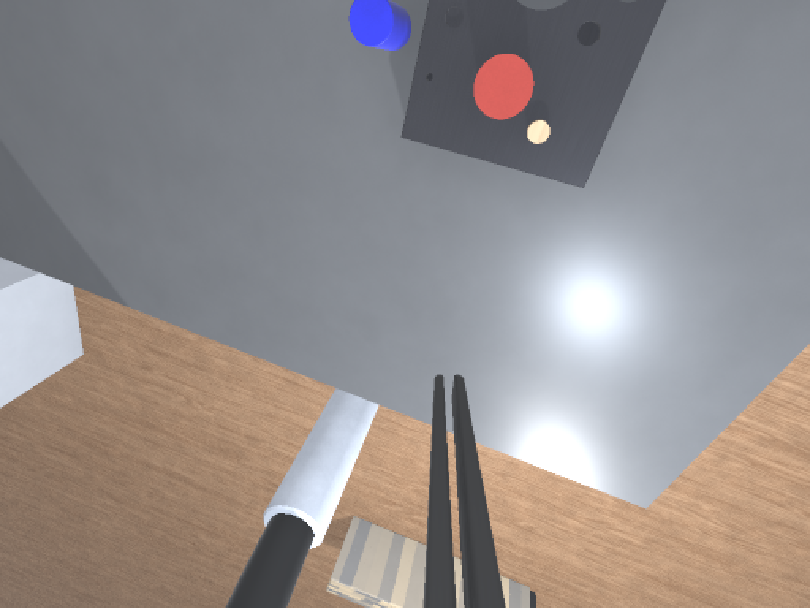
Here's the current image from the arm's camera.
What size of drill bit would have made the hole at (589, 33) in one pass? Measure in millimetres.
Around 13 mm.
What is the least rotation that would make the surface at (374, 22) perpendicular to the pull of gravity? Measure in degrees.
Around 0 deg.
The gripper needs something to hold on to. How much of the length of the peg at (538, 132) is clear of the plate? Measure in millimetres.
Around 6 mm.
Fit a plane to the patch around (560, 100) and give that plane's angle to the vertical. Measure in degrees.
Around 90 deg.
